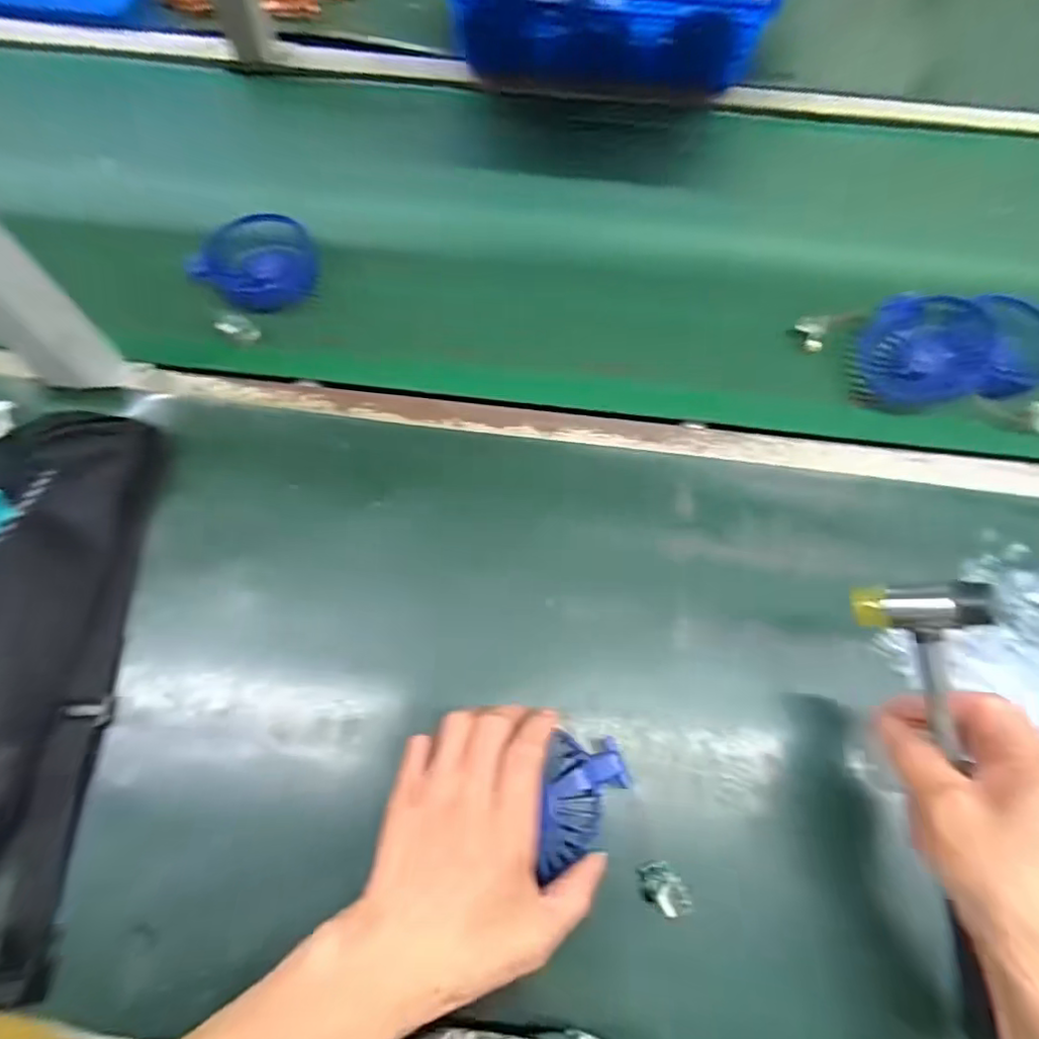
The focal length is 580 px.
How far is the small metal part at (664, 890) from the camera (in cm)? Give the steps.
Opposite edges: (641, 866), (687, 913)
Physical span: about 3.8 cm
Span in the image = sqrt((687 - 641)^2 + (913 - 866)^2) = 66 px
Depth = focal length * physical span / span in the image = 580 * 3.8 / 66 = 33.4 cm
